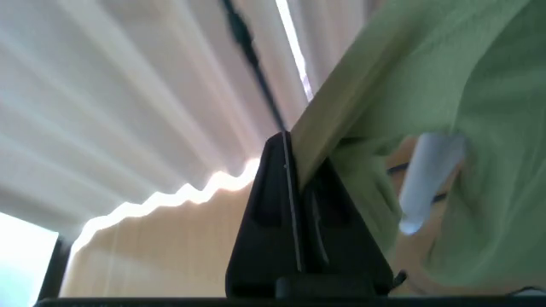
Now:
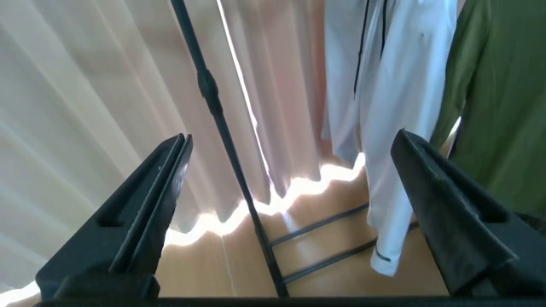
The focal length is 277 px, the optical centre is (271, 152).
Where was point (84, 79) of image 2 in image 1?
[116, 29]
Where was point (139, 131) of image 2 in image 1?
[179, 81]
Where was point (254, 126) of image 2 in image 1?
[302, 71]
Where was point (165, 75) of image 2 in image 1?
[198, 17]
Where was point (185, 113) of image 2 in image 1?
[224, 60]
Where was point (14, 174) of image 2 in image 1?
[75, 127]
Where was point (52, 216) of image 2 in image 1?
[114, 163]
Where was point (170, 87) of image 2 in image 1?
[205, 30]
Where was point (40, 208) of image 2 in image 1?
[103, 156]
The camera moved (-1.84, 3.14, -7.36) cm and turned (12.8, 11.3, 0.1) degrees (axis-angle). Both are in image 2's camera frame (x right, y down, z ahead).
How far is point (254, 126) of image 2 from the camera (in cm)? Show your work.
Same point in image 1: (302, 71)
Lens distortion: small
Corrected for the turn = (302, 71) rotated by (-12.8, -11.3, -0.1) degrees = (247, 135)
Parallax in y = 135 − 126 = 9 px, too small to triangulate
Depth by eye ≈ 88.5 cm
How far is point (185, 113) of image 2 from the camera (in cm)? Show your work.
Same point in image 1: (224, 60)
Lens distortion: small
Corrected for the turn = (224, 60) rotated by (-12.8, -11.3, -0.1) degrees = (169, 122)
Parallax in x = 169 − 185 = -16 px
Pixels from centre = 169 − 271 = -102 px
Depth = (focal length × move right − pixels from centre × move ahead) ÷ parallax = (277 × (-1.84) − (-102) × (-7.36)) ÷ (-16) = (-509.68 − 750.72) ÷ (-16) = -1260.4 ÷ (-16) = 78.8 cm
